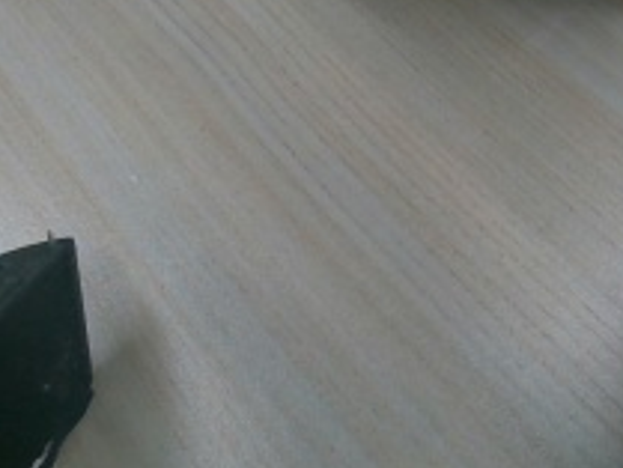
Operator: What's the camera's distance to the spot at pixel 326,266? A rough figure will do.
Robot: 105 millimetres
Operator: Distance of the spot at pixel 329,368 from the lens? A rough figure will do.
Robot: 98 millimetres
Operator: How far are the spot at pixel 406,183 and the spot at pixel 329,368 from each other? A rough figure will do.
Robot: 35 millimetres
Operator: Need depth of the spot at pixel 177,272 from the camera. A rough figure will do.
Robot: 106 millimetres
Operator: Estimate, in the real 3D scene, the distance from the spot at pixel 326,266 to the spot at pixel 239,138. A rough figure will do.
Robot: 29 millimetres
